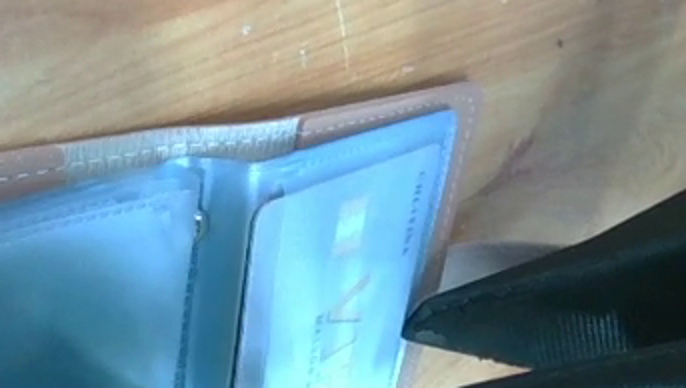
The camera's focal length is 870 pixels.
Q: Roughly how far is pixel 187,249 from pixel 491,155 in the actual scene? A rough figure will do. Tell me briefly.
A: The distance from pixel 187,249 to pixel 491,155 is 10 centimetres.
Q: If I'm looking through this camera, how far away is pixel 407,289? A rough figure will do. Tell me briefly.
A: Pixel 407,289 is at a depth of 19 centimetres.
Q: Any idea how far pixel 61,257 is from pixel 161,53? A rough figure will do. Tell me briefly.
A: The distance from pixel 61,257 to pixel 161,53 is 3 centimetres.
